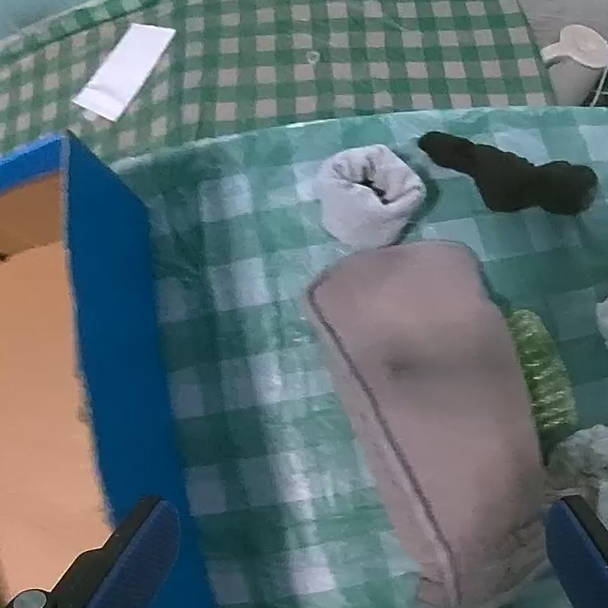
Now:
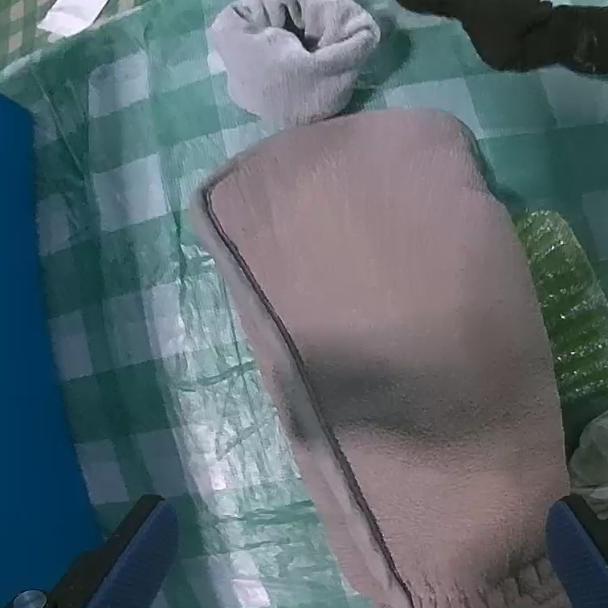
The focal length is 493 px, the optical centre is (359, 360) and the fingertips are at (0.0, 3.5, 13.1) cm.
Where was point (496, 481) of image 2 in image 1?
[505, 479]
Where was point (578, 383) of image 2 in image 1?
[546, 420]
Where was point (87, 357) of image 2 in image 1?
[200, 402]
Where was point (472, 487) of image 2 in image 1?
[488, 480]
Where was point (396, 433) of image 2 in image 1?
[441, 446]
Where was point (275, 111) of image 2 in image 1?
[360, 242]
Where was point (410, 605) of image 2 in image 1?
[450, 558]
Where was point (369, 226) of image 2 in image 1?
[420, 321]
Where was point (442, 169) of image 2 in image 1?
[461, 283]
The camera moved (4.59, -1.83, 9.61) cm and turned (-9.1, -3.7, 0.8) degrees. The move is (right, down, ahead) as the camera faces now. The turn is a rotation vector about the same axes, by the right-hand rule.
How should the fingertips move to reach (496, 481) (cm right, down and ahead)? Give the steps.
In image 1: (505, 479)
Lens distortion: small
Without the rotation = (505, 479) rotated by (9.1, 3.7, -0.8) degrees = (537, 398)
Disparity in y = 398 - 481 = -83 px
Pixels from centre = 398 - 360 = 38 px
Depth = (focal length * move down - pixels from centre * move ahead) / disparity = (493 * (-1.83) - 38 * 9.61) / (-83) = (-902.19 - 365.18) / (-83) = -1267.37 / (-83) = 15.3 cm
Right of the camera ~ 4.5 cm
Down from the camera ~ 3.9 cm
From the fingertips = (right, down, depth) - fingertips = (4.5, 3.9, 15.3) - (0.0, 3.5, 13.1) = (4.5, 0.4, 2.2) cm
Between the fingers? no
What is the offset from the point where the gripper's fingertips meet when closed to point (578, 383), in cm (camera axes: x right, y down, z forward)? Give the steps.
In image 1: (546, 420)
Lens distortion: too large to triangulate
Estimated depth ~ 17.8 cm
Right of the camera ~ 8.5 cm
Down from the camera ~ 0.9 cm
From the fingertips = (right, down, depth) - fingertips = (8.5, 0.9, 17.8) - (0.0, 3.5, 13.1) = (8.5, -2.6, 4.7) cm
Between the fingers? no
